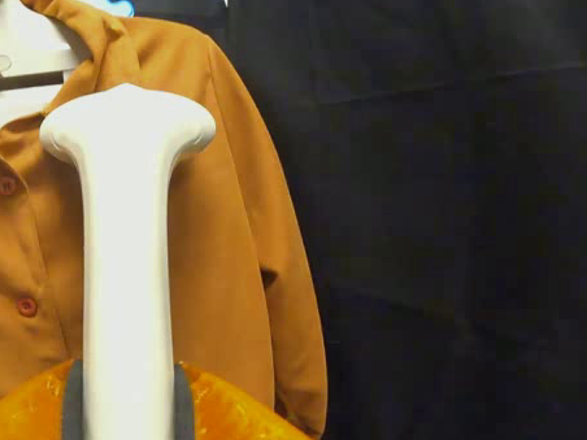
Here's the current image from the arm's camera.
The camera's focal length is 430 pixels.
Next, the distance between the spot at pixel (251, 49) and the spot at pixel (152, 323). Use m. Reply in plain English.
About 1.036m.
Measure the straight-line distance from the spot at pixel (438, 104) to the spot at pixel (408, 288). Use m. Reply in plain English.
0.357m or so.
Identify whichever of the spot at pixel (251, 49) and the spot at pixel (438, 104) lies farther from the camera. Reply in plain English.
The farther one is the spot at pixel (251, 49).
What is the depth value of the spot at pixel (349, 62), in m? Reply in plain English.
It's 0.775m away.
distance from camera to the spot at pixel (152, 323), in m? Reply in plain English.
The spot at pixel (152, 323) sits about 0.124m away.
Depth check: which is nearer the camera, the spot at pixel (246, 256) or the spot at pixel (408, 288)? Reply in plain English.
That would be the spot at pixel (246, 256).
